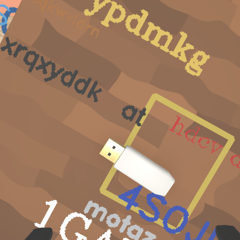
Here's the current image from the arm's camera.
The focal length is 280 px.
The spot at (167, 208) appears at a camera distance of 0.19 m.
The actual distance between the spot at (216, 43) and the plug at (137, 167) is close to 0.09 m.
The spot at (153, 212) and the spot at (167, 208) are 0.01 m apart.
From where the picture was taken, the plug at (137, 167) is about 0.18 m away.
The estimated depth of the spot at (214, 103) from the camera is 0.18 m.
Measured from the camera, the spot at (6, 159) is 0.19 m away.
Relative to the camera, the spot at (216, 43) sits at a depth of 0.17 m.
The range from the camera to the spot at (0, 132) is 0.19 m.
